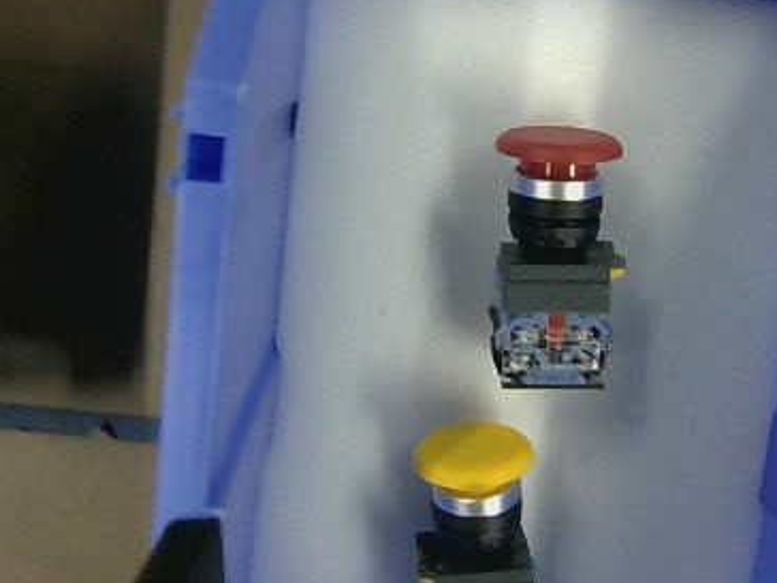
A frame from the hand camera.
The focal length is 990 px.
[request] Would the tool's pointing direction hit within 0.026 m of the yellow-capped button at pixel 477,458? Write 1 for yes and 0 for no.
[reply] 0
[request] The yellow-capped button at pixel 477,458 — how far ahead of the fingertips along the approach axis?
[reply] 150 mm forward.
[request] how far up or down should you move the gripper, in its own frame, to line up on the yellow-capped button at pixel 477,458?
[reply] 47 mm down.
